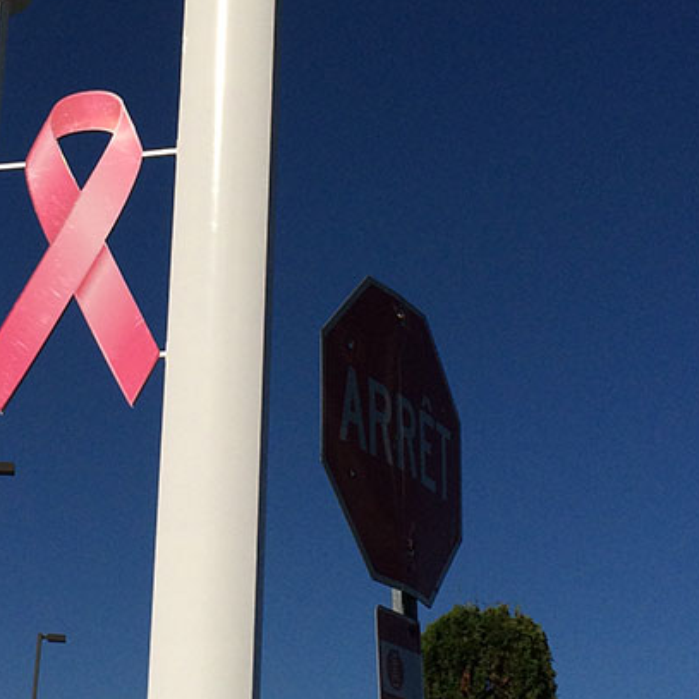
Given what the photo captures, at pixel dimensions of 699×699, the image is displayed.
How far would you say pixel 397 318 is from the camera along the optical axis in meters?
5.31

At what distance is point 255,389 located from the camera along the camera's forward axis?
562 inches

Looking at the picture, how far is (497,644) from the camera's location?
16318 mm

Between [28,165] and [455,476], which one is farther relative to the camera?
[28,165]

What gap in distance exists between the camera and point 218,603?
1375cm

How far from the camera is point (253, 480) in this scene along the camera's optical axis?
14.1m

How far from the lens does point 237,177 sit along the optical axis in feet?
48.8

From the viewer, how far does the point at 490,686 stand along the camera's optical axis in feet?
53.2

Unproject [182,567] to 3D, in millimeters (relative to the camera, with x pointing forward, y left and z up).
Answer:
(13882, 1338, -1736)

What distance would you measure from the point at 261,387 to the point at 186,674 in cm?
239

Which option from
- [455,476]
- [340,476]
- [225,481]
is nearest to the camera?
[340,476]

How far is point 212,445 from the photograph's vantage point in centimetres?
1412

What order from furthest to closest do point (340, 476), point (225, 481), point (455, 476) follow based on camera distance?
1. point (225, 481)
2. point (455, 476)
3. point (340, 476)

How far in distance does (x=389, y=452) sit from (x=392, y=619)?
0.48 m

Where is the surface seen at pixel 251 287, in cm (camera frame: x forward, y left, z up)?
(1455, 83, 52)

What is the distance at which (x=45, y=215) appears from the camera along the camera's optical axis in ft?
52.0

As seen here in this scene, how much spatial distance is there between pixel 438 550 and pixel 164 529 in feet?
29.9

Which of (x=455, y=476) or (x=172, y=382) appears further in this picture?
(x=172, y=382)

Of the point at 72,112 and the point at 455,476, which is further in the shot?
the point at 72,112

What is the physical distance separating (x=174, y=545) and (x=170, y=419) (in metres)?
1.06

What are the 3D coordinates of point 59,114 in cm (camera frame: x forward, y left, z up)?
(1614, 276, 224)

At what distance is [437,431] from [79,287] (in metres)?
10.5

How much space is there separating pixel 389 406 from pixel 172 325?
9.78 m
